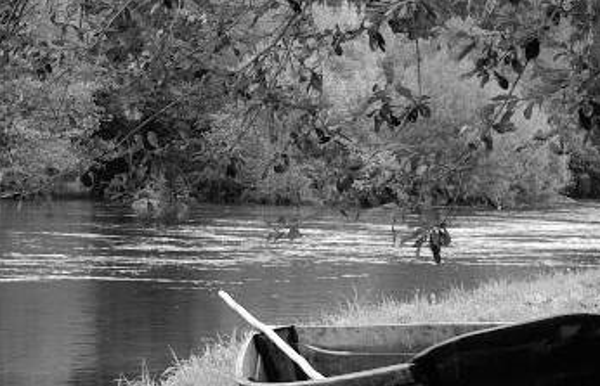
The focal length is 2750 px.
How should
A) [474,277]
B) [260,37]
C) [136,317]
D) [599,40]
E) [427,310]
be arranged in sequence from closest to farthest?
[599,40] < [260,37] < [427,310] < [136,317] < [474,277]

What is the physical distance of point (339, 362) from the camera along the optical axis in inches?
852

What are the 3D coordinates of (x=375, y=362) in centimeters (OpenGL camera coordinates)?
(58, -131, -2123)

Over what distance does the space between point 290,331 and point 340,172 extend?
23.0ft

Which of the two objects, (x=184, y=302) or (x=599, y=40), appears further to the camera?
(x=184, y=302)

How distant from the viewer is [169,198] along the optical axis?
15.2 metres

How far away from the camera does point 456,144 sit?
46.0 ft

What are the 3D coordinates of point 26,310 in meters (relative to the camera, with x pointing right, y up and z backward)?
(-4.19, -1.81, -42.24)

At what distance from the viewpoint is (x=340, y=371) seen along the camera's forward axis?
21.6 meters

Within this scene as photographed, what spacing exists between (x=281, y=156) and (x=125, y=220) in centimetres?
6397

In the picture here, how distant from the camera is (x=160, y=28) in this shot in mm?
15800

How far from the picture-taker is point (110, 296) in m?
45.3

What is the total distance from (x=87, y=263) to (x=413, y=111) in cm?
4178

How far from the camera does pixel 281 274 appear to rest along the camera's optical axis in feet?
174

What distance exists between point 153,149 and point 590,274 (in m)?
27.5

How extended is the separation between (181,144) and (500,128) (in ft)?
10.4

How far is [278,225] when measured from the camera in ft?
54.1

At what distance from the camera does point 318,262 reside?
58.6 metres

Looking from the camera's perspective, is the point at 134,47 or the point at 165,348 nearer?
the point at 134,47

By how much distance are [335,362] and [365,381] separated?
4.43m

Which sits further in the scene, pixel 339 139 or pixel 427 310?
pixel 427 310

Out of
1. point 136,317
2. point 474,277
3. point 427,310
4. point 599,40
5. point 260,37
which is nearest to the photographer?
point 599,40

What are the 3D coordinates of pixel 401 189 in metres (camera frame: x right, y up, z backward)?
(0.54, 0.02, -14.60)
